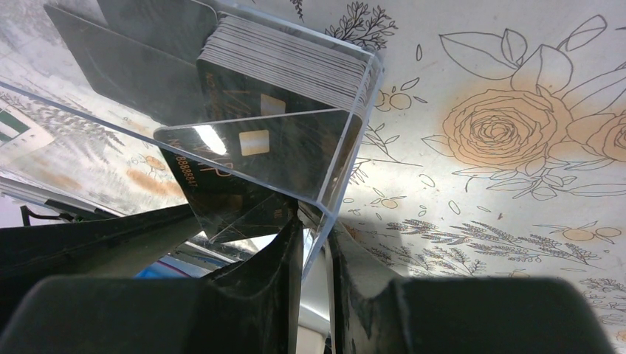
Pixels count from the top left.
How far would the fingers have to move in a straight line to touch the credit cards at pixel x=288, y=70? The credit cards at pixel x=288, y=70 is 2.7 inches away.
